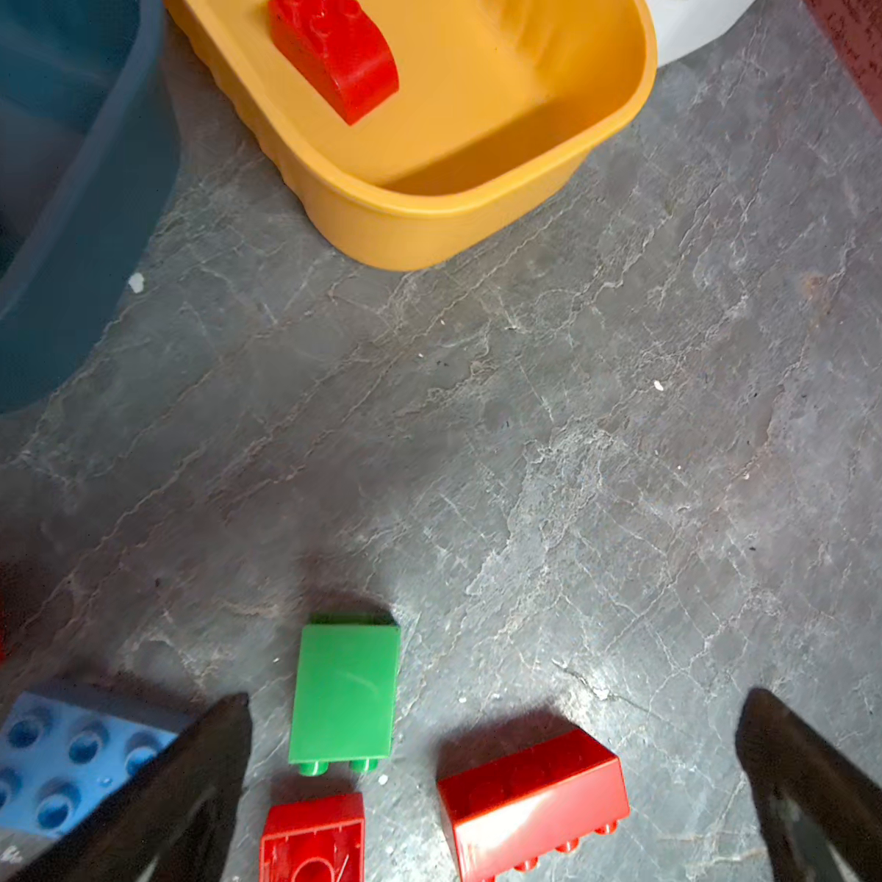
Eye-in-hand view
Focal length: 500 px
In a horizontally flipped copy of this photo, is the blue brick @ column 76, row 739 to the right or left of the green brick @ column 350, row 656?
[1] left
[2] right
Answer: [2] right
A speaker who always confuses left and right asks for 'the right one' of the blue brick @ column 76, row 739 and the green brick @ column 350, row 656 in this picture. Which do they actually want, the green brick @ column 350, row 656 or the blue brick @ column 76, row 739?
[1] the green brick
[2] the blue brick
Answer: [2] the blue brick
